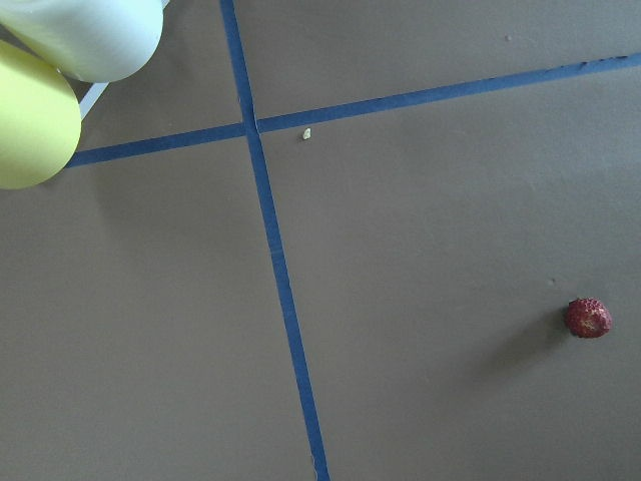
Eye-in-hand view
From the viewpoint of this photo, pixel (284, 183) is 344 mm away.
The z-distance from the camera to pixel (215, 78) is 337 mm.
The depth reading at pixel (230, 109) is 338 mm.
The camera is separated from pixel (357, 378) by 353 mm.
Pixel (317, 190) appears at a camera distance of 346 mm.
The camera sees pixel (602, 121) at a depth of 364 mm.
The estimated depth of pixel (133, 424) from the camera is 338 mm.
